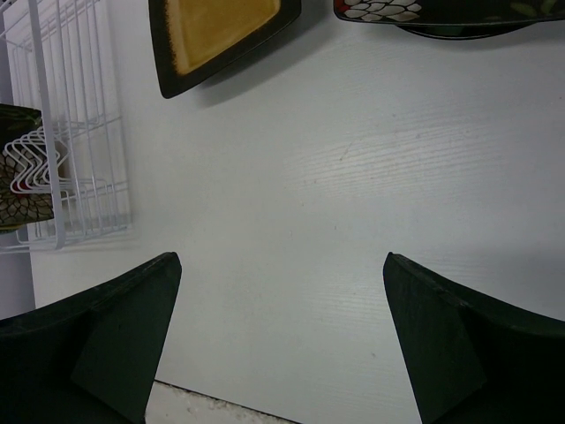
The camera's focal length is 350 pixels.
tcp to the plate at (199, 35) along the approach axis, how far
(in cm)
33 cm.

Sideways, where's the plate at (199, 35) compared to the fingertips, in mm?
94 mm to the left.

